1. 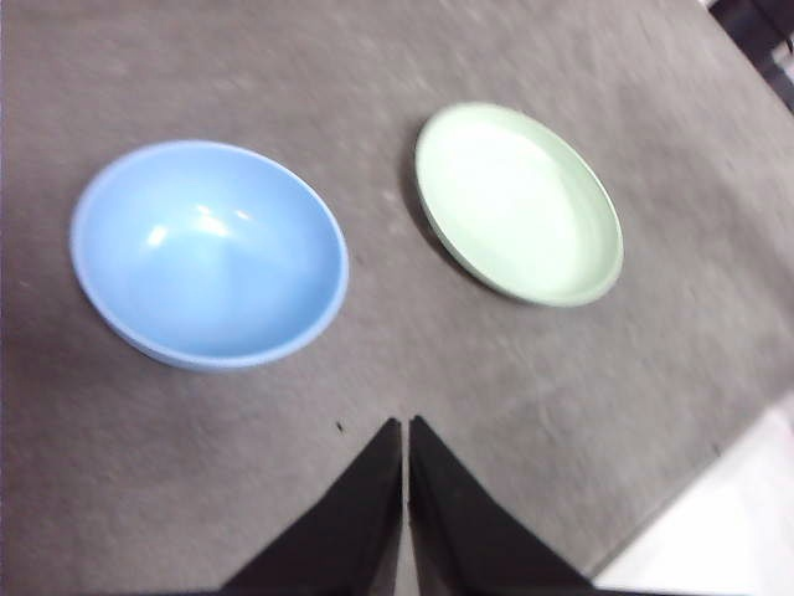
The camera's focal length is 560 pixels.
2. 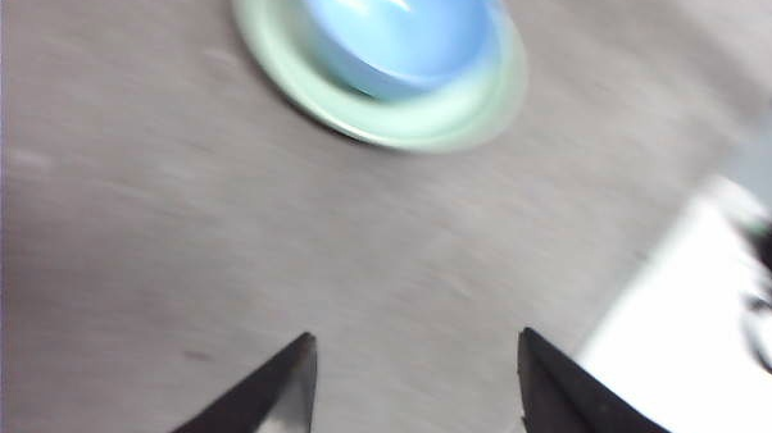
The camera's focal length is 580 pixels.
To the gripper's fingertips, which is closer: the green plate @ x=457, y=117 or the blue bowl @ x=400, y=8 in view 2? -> The green plate.
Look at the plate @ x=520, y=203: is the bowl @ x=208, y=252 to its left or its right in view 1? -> Left.
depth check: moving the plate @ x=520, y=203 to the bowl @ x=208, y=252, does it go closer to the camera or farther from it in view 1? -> Closer.
